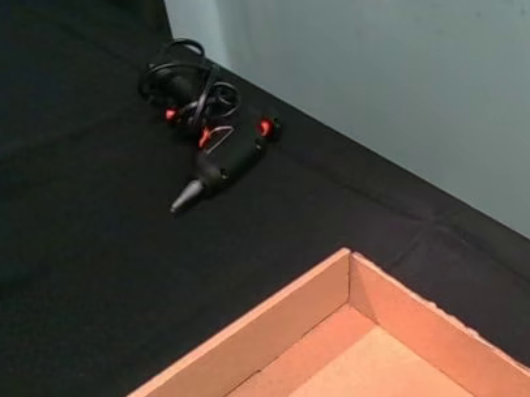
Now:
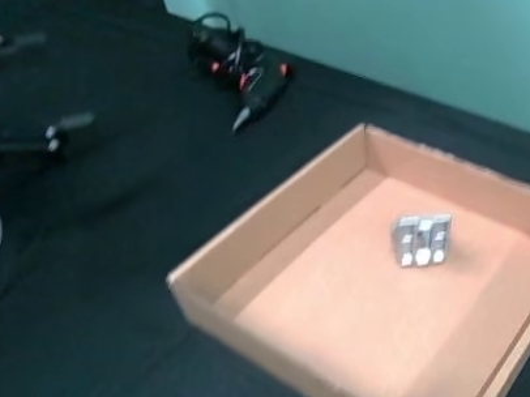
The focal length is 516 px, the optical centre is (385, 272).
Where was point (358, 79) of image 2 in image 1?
[363, 153]
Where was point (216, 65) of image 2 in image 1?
[170, 113]
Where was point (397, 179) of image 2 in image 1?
[390, 334]
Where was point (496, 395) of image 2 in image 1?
out of view
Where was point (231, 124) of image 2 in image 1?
[171, 202]
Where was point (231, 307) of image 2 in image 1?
out of view
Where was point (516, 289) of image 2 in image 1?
out of view
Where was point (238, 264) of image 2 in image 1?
out of view
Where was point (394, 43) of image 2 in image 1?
[421, 98]
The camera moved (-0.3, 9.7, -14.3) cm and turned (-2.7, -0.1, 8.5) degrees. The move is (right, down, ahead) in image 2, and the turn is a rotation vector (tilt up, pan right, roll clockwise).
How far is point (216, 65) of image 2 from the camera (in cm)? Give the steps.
In image 1: (170, 113)
Lens distortion: small
Corrected for the turn = (170, 113) rotated by (2.7, 0.1, -8.5) degrees = (145, 120)
Parallax in x = 145 - 216 = -71 px
Pixels from centre = 145 - 385 = -240 px
Depth = (focal length × move right - pixels from centre × move ahead) / parallax = (516 × (-0.3) - (-240) × (-14.3)) / (-71) = (-154.8 - 3432) / (-71) = -3586.8 / (-71) = 50.5 cm
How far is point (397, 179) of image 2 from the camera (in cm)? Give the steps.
In image 1: (390, 334)
Lens distortion: small
Corrected for the turn = (390, 334) rotated by (2.7, 0.1, -8.5) degrees = (398, 308)
Parallax in y = 308 - 179 = 129 px
Pixels from centre = 308 - 272 = 36 px
Depth = (focal length × move down - pixels from centre × move ahead) / parallax = (516 × 9.7 - 36 × (-14.3)) / 129 = (5005.2 - (-514.8)) / 129 = 5520 / 129 = 42.8 cm
